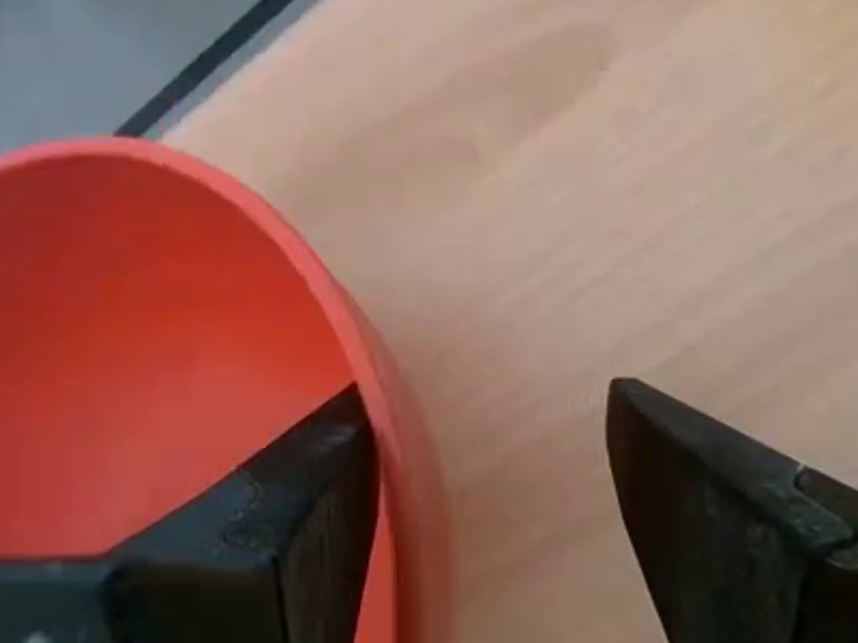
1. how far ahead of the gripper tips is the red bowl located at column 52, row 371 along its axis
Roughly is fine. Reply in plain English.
2 in ahead.
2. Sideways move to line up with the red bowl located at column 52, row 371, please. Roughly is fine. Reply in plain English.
About 4 in left, I think.
